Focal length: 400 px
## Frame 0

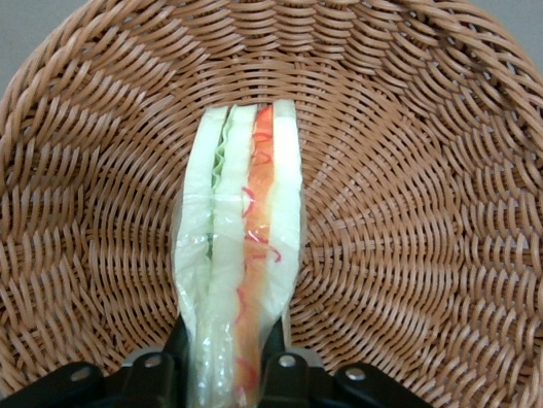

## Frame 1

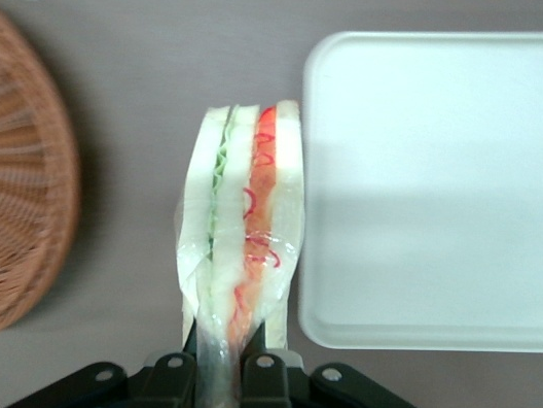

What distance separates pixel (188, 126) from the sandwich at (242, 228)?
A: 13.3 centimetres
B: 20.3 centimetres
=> B
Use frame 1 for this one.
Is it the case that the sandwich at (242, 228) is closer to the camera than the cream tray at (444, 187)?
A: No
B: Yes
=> B
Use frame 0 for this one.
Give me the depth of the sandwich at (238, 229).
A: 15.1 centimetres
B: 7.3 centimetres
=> A
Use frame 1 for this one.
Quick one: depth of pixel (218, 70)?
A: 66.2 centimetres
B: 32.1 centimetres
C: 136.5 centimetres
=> B
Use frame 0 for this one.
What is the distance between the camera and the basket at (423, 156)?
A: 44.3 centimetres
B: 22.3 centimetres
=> B
